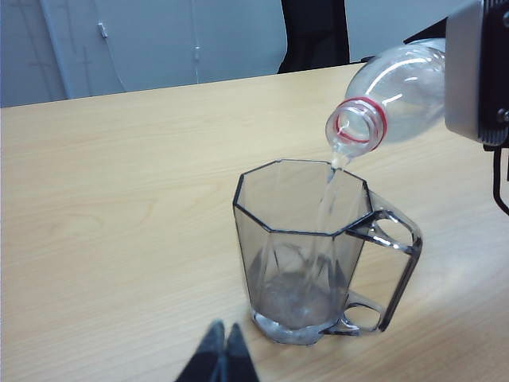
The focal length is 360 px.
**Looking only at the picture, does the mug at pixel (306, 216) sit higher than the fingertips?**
Yes.

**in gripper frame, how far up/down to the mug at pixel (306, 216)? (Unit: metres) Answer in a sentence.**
The up/down offset of the mug at pixel (306, 216) from the tool axis, in the gripper frame, is 0.059 meters down.

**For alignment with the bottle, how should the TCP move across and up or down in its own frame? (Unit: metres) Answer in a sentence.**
0.084 meters right and 0.024 meters up should do it.

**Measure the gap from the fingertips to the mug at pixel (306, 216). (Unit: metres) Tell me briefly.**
Estimated at 0.165 meters.

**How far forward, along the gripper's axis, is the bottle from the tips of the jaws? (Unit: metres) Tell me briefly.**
0.144 meters from the fingertips.

